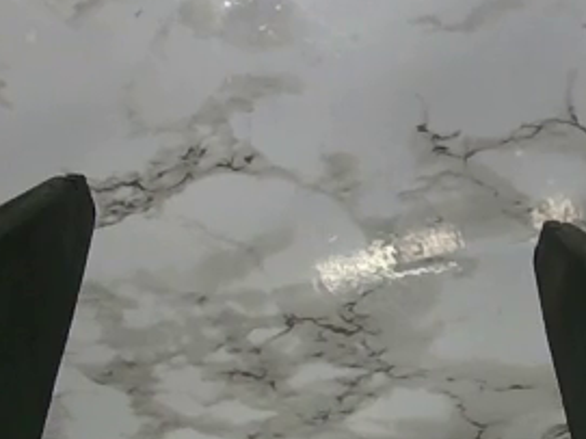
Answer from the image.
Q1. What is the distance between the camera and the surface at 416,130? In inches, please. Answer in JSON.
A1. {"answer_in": 12.0}

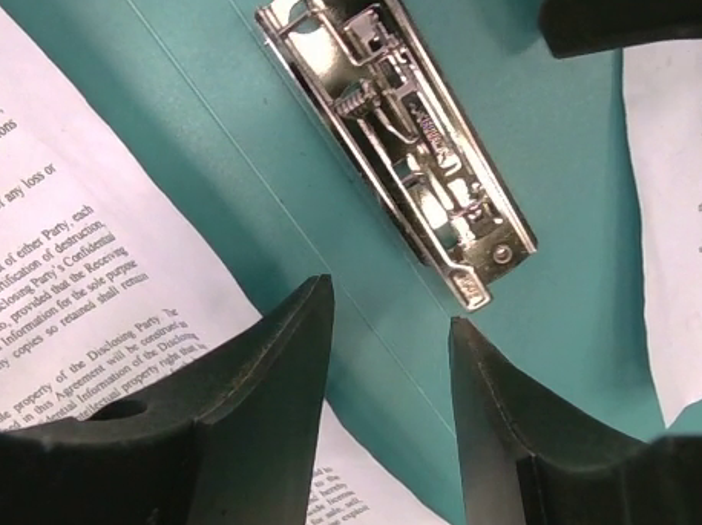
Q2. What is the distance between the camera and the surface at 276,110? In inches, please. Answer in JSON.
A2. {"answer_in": 6.3}

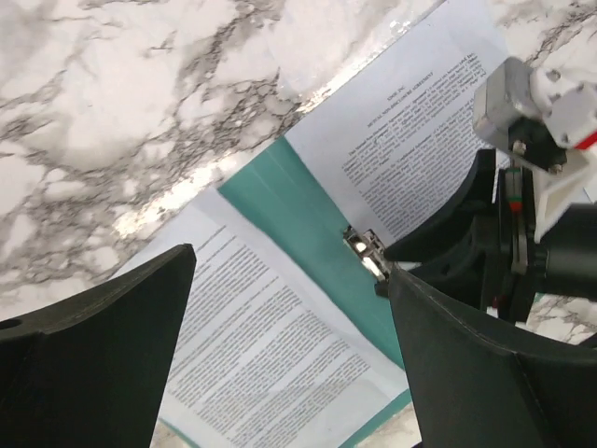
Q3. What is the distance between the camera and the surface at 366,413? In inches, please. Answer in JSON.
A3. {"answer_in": 15.6}

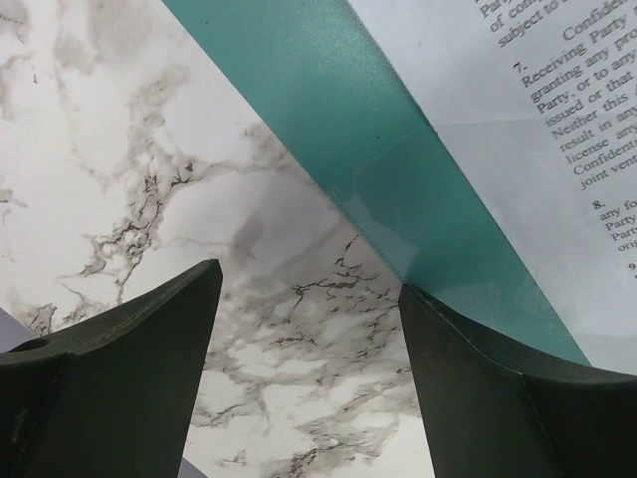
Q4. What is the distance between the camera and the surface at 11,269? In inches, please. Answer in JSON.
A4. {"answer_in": 8.4}

